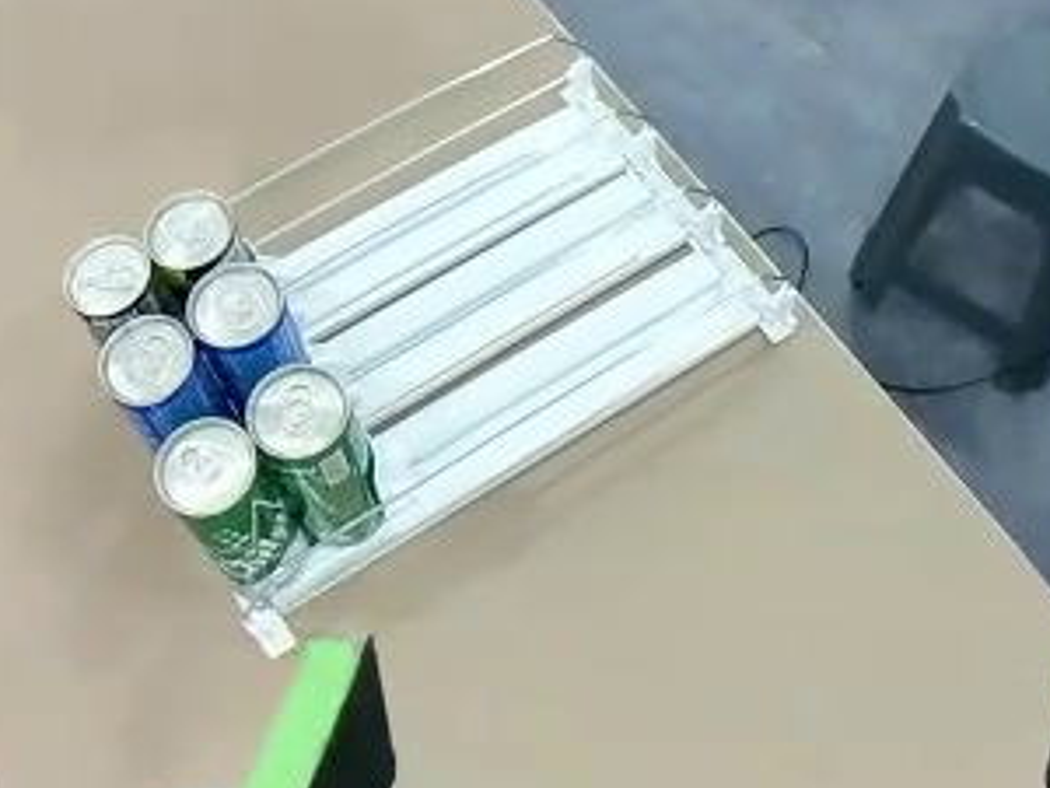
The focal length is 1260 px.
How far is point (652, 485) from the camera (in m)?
0.74
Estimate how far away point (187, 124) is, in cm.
85.4
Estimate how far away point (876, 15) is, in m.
2.12
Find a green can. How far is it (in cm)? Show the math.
Location: (302, 425)
Endpoints: (275, 475), (361, 435)
Apparent size = √((361 - 275)² + (475 - 435)²) = 95 px
Real size ≈ 4.8 cm
Distance from the camera = focal length × real size / apparent size = 1260 × 4.8 / 95 = 63.7 cm
